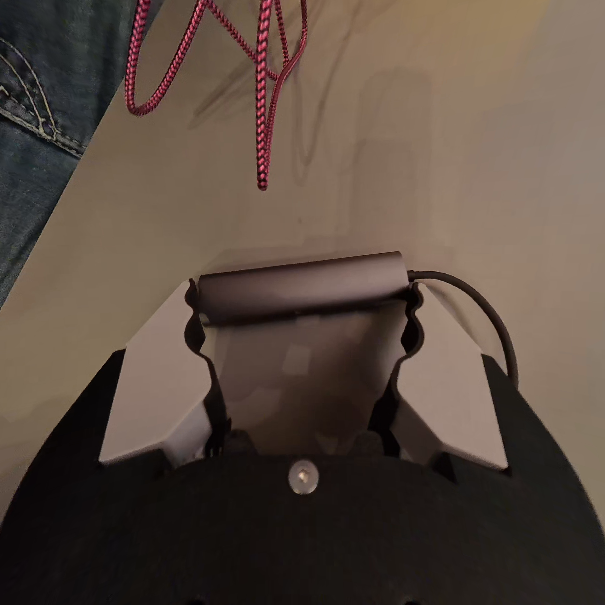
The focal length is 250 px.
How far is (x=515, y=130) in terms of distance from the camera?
172 mm

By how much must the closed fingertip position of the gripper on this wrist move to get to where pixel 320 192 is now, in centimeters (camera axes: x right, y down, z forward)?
(1.1, -5.6, 1.0)

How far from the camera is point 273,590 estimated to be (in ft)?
0.122

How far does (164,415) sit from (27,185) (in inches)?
9.51

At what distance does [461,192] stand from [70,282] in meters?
0.246

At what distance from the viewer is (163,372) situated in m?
0.076

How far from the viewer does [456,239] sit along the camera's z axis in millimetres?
156

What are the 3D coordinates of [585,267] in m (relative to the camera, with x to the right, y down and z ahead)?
(0.170, -0.021, 0.152)

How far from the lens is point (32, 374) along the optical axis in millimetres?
139

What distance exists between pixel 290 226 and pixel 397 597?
0.501 ft

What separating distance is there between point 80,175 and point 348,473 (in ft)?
0.724

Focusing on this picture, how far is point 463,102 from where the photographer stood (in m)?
0.177

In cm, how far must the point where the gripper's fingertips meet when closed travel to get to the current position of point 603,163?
21.2

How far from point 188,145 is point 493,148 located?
0.203 m

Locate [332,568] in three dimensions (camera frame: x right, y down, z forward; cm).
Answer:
(0.5, 4.1, 3.9)

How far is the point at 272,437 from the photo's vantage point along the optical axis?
0.438ft

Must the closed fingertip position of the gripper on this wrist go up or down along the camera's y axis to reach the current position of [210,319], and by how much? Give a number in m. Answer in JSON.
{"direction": "down", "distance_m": 0.024}

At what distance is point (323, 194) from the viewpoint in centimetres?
16.2

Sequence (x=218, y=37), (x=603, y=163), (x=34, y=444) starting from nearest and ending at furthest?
(x=34, y=444)
(x=603, y=163)
(x=218, y=37)

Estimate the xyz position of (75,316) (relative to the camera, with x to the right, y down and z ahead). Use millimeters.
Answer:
(-131, 8, 146)

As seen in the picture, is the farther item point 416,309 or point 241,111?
point 241,111

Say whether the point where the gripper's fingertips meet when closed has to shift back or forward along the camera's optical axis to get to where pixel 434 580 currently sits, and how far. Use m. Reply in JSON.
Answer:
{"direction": "back", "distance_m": 0.114}

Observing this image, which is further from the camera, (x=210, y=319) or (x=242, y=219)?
(x=242, y=219)

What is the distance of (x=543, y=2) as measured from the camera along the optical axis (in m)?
0.195

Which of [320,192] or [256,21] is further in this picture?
[256,21]

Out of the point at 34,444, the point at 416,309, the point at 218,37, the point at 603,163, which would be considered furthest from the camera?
the point at 218,37

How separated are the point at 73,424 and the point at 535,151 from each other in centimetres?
27.0
